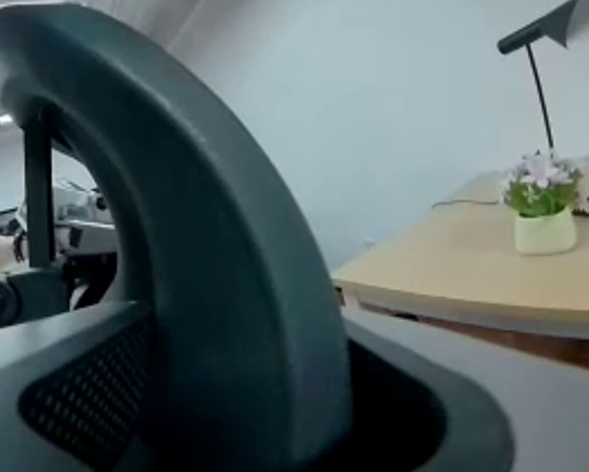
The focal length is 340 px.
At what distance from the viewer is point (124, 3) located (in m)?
2.472

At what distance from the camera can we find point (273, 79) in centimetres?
217.6

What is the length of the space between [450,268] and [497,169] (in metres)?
0.891

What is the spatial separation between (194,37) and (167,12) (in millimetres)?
484

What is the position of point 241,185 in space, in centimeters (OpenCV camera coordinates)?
(-1.0, -1.0, 6.6)

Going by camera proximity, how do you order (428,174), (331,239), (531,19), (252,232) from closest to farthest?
(252,232) → (531,19) → (428,174) → (331,239)

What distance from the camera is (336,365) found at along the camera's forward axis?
0.078m

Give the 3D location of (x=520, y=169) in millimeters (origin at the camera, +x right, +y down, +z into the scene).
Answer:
(438, -104, 605)

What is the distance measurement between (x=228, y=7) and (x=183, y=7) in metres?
0.641

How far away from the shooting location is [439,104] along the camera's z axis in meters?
1.437

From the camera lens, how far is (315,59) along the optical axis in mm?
1831

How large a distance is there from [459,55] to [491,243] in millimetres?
949

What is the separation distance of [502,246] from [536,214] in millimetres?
135

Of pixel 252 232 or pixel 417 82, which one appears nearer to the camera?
pixel 252 232

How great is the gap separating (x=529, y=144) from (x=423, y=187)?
1.816 ft

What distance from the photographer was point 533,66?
0.707m

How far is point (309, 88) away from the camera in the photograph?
197.7 cm

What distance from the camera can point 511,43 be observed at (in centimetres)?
69.6

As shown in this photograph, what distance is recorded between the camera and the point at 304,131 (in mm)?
2152

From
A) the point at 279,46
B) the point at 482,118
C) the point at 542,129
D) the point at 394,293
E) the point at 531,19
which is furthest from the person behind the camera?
the point at 279,46

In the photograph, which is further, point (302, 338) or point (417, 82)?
point (417, 82)

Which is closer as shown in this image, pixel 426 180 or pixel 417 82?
pixel 417 82

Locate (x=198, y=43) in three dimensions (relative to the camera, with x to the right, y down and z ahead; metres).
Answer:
(-0.871, -1.771, 2.722)
